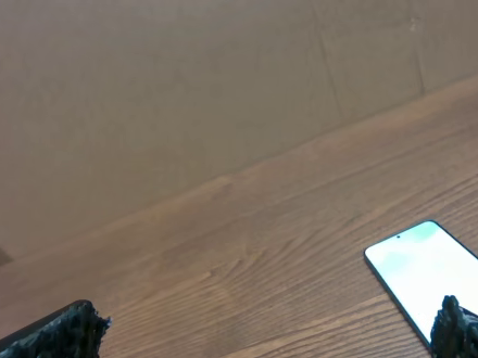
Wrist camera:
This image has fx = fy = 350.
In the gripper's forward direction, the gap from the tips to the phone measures 17cm.
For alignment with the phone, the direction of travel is right.
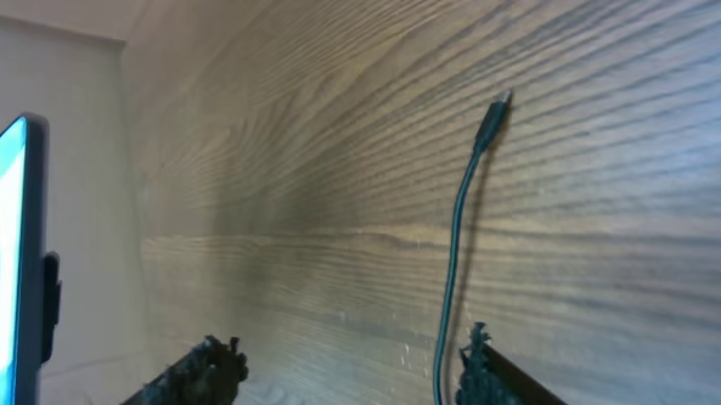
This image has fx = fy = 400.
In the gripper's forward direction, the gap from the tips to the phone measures 8cm.
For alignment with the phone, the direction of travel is left.
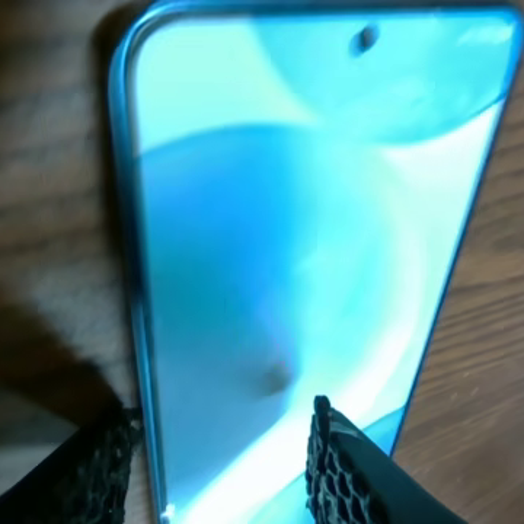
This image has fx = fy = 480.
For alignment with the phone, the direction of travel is right.
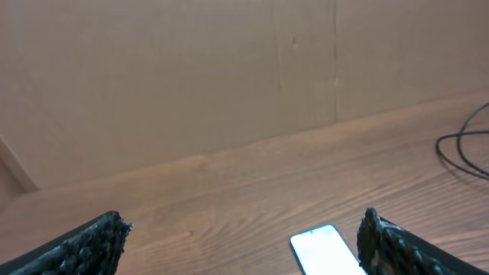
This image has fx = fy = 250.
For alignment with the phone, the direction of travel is right.
